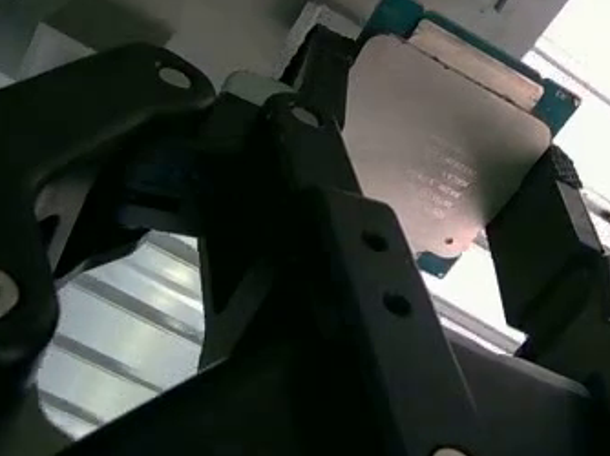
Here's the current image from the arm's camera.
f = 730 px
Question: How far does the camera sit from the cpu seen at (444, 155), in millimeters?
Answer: Roughly 144 millimeters from the viewpoint.

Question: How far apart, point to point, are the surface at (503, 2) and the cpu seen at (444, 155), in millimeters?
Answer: Around 104 millimeters, point to point.

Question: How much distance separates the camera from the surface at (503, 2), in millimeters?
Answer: That's 223 millimeters.

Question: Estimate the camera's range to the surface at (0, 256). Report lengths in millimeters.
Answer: It's roughly 72 millimeters from the lens.

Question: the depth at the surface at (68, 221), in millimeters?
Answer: 97 millimeters, roughly.

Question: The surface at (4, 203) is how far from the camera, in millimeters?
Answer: Somewhere near 78 millimeters.

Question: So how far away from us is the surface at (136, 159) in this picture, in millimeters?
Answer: 104 millimeters, roughly.

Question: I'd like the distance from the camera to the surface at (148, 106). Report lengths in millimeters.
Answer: Around 102 millimeters.

